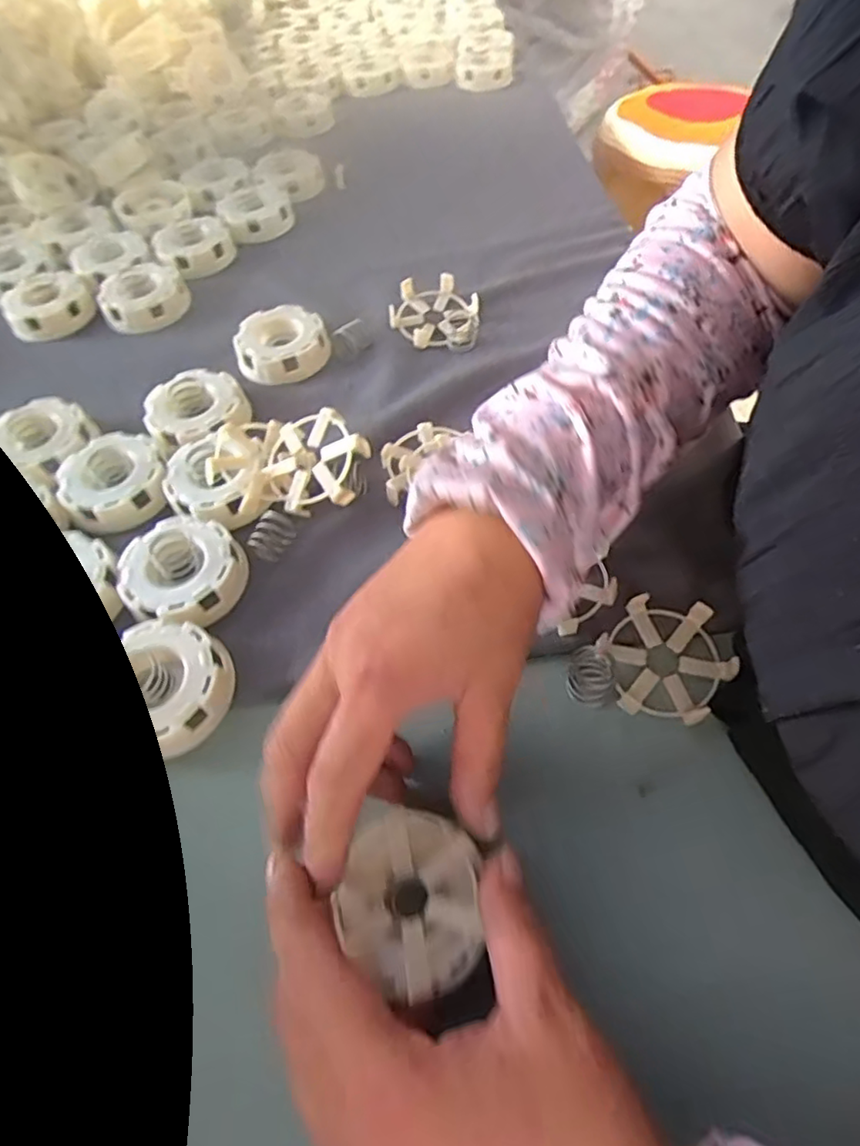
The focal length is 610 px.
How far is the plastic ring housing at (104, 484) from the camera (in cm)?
38.4
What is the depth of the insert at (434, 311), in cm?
46.0
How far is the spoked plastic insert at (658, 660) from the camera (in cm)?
30.3
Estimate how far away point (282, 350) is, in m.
0.439
